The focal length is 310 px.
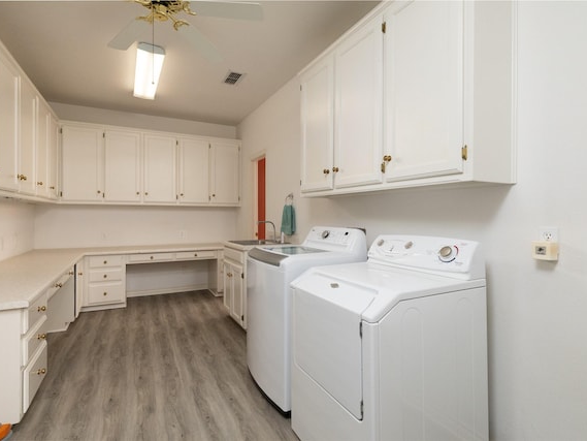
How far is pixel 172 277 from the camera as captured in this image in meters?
4.71

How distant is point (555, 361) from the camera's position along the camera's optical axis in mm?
1335

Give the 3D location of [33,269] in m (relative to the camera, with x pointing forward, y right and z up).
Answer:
(2.45, -2.10, -0.39)

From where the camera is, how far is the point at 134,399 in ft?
6.64

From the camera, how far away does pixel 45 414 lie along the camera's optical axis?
6.02 feet

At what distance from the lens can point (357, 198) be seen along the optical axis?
2457mm

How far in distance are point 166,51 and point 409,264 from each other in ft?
8.75

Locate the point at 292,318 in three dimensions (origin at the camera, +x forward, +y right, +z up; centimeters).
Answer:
(177, -1, -56)

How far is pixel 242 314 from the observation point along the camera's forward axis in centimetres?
311

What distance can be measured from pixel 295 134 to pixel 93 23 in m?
1.89

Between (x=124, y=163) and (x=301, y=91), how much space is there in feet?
9.14

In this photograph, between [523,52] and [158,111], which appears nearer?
[523,52]

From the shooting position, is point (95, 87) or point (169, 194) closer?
point (95, 87)

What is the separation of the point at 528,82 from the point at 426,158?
53 cm

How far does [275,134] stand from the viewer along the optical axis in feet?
12.1

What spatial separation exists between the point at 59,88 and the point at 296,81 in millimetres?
2731

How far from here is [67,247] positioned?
403cm

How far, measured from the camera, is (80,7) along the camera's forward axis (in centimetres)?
213

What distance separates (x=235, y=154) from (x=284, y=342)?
347cm

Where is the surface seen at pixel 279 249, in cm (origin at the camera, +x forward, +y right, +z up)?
(235, -11, -22)

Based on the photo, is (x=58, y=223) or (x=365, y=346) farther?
(x=58, y=223)

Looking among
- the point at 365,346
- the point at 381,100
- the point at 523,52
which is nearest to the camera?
the point at 365,346

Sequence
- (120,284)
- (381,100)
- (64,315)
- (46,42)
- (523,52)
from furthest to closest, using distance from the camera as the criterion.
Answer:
(120,284)
(64,315)
(46,42)
(381,100)
(523,52)
